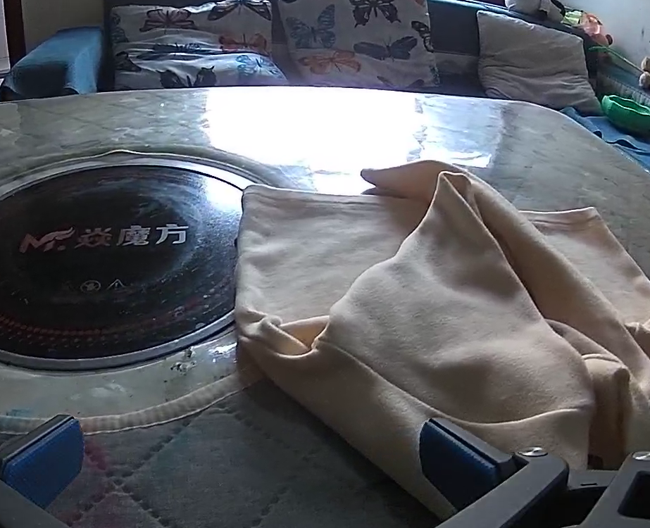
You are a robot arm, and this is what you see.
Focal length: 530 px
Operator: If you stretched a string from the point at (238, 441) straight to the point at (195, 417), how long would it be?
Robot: 22 mm.
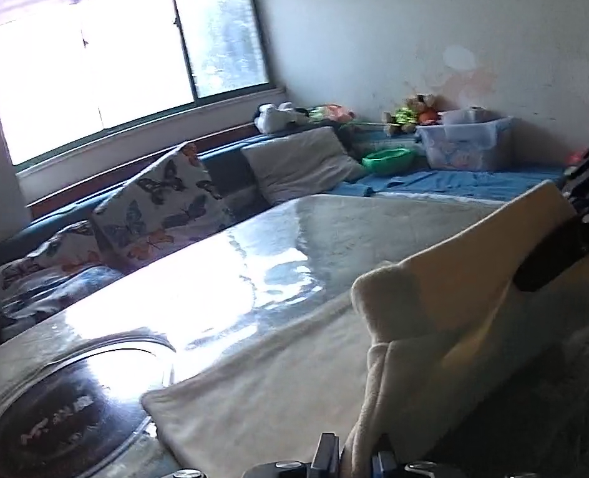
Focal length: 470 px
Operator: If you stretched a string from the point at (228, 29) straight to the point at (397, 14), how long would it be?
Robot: 1416 mm.
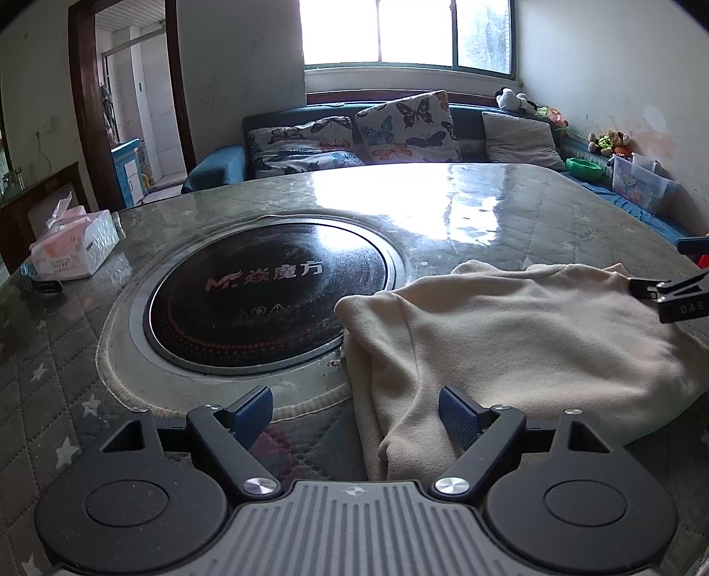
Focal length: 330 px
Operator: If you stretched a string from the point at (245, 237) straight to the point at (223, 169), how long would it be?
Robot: 1094 mm.
